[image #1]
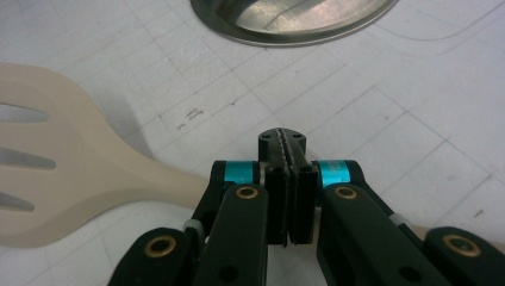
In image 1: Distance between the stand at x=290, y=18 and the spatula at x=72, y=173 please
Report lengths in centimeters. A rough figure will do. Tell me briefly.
About 14 centimetres, straight-line.
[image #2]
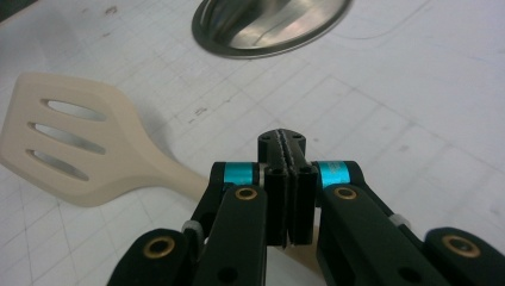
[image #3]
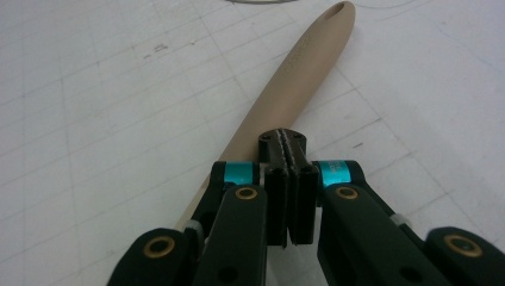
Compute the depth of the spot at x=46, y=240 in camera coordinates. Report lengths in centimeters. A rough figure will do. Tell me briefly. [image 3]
11 centimetres, roughly.
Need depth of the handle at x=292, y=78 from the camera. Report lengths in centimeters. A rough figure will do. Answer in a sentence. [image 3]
The depth is 11 centimetres.
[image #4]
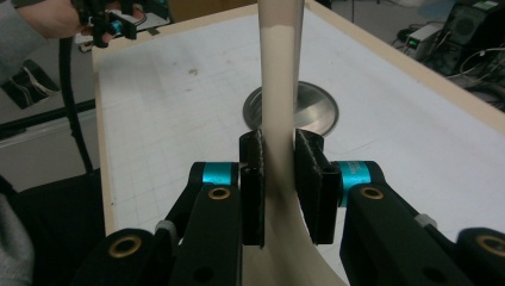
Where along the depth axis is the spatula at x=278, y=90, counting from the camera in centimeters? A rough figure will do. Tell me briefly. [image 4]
Roughly 9 centimetres from the viewpoint.
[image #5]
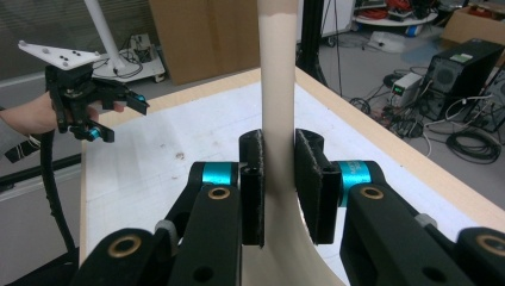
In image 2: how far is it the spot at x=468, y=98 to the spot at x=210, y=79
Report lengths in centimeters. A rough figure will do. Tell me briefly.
Best guess: 16 centimetres.
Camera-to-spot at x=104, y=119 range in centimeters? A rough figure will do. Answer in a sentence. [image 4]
It's roughly 42 centimetres from the lens.
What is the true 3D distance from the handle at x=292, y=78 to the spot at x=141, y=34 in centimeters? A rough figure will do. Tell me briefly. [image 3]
~12 centimetres
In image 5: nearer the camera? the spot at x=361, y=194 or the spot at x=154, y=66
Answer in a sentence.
The spot at x=361, y=194 is closer.
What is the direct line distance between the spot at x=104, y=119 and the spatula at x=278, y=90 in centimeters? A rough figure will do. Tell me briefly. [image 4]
Around 41 centimetres, point to point.
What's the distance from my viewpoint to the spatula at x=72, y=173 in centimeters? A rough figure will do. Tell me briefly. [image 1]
Somewhere near 11 centimetres.
